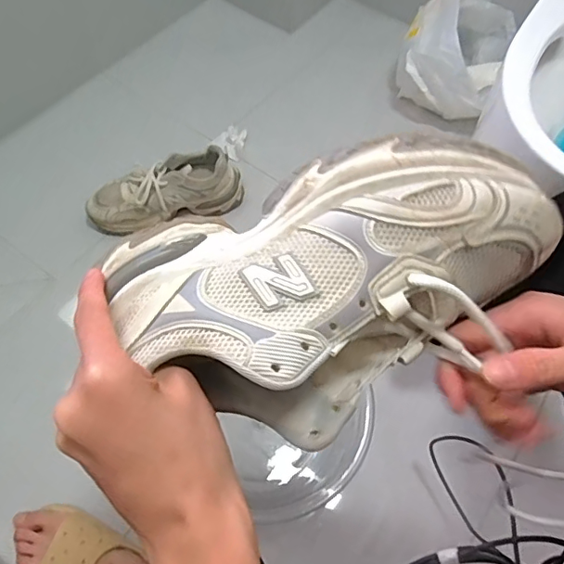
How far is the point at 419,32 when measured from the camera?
1.06 metres

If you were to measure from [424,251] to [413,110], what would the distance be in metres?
1.01

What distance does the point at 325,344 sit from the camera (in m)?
0.28

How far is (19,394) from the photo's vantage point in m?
0.88

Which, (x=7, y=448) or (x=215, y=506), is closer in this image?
(x=215, y=506)

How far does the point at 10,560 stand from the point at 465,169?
0.81 metres

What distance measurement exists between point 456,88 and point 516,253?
2.926 ft

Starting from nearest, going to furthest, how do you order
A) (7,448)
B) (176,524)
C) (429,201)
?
(176,524), (429,201), (7,448)

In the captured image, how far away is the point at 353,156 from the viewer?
0.977 ft

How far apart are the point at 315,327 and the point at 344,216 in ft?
0.21

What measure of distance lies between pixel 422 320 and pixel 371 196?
0.08 metres

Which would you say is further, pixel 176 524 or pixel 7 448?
pixel 7 448

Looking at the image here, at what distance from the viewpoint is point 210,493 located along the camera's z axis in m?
0.26

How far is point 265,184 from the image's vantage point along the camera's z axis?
1.06 metres

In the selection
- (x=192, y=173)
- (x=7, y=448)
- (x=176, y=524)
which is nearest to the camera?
(x=176, y=524)

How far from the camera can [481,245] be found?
0.29 m

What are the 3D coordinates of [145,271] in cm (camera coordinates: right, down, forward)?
(-8.3, -0.6, 31.5)

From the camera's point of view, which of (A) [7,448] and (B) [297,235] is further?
(A) [7,448]

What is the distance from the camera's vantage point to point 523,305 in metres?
0.30

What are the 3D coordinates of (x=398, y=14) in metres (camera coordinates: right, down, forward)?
(0.310, -0.713, 1.383)

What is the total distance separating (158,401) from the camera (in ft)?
0.86

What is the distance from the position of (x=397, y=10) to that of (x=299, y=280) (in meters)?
1.34

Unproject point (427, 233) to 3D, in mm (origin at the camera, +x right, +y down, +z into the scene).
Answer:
(79, -27, 284)
